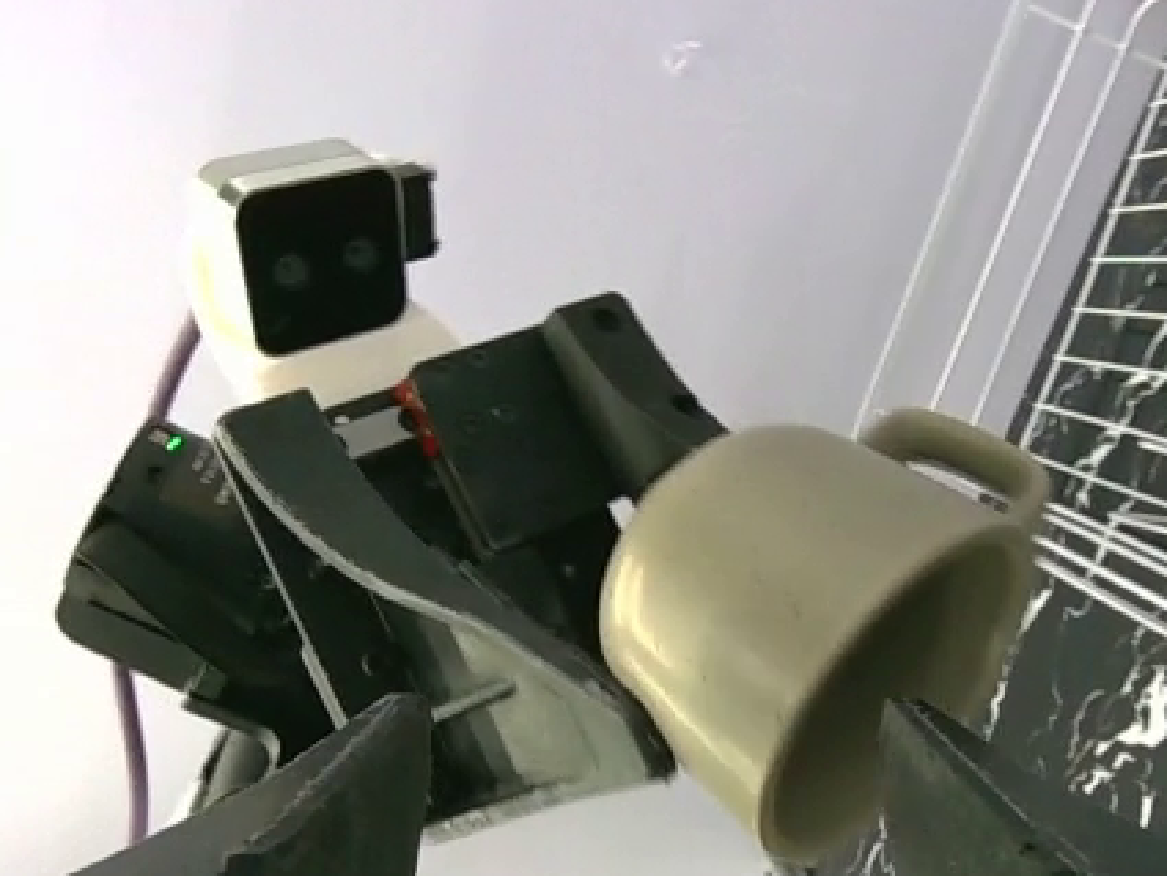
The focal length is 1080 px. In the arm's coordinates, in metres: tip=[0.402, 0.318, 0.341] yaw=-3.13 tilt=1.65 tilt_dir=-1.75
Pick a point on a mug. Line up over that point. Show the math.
Mug: at (803, 580)
Spot straight below the gripper: (750, 746)
Gap right in the picture ≈ 0.020 m
Gap up in the picture ≈ 0.014 m
Picture right, in the arm's axes = (cos(yaw), sin(yaw)) = (cos(-3.13), sin(-3.13)) = (-1.000, -0.012)
Picture up, in the arm's axes = (-sin(yaw), cos(yaw)) = (0.012, -1.000)
Move = gap right × picture right + gap up × picture up = 0.020 × (-1.000, -0.012) + 0.014 × (0.012, -1.000) = (-0.020, -0.014) m
New position = tip + move = (0.402, 0.318) + (-0.020, -0.014) = (0.382, 0.304) m
Length of the move = √((-0.020)² + (-0.014)²) = 0.024 m
Lined up before the move (within 0.02 m)? 0.024 ≥ 0.02, so no
